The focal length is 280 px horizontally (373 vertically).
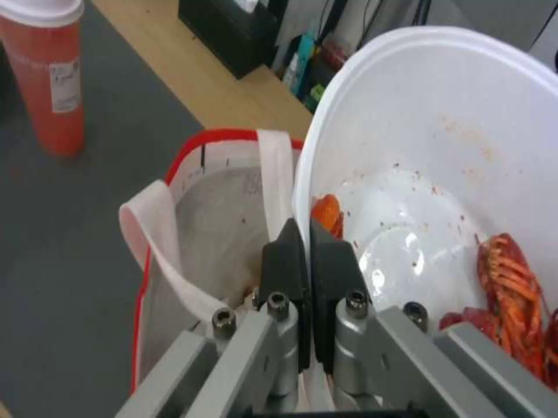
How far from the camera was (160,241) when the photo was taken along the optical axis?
14.6cm

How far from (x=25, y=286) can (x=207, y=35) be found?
0.517 m

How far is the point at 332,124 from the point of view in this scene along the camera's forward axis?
6.13 inches

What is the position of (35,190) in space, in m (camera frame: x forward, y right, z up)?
(0.391, -0.339, 0.022)

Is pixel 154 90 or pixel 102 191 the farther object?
pixel 154 90

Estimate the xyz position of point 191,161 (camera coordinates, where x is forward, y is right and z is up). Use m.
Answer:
(0.184, -0.057, 0.025)

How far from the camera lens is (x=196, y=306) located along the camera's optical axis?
145 mm

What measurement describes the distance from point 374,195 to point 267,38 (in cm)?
56.7

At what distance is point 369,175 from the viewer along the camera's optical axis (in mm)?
215

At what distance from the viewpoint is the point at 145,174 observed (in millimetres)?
469

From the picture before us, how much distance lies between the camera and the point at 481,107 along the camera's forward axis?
0.190 metres

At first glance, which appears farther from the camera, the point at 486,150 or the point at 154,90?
the point at 154,90

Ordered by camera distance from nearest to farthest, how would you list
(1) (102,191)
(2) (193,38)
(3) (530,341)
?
1. (3) (530,341)
2. (1) (102,191)
3. (2) (193,38)

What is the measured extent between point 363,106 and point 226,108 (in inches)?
19.04

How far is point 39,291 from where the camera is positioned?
34.5cm

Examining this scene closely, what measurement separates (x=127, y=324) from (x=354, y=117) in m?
0.347

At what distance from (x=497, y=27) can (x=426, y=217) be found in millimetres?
1110

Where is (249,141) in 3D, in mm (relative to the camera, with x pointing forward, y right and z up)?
(202, -21, 37)

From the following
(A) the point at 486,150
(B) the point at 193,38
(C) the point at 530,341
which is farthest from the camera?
(B) the point at 193,38

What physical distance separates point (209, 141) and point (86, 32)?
0.540 metres

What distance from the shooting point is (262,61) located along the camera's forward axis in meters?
0.725

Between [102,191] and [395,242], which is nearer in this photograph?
[395,242]

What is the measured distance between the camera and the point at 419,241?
0.695 feet
